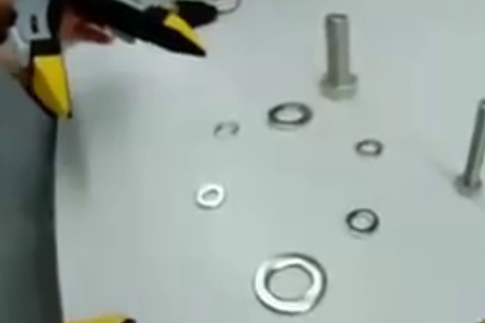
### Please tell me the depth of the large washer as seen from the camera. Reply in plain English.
From the viewpoint of this photo, the large washer is 192 millimetres away.

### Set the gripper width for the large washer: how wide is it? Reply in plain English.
The large washer measures 35 millimetres across.

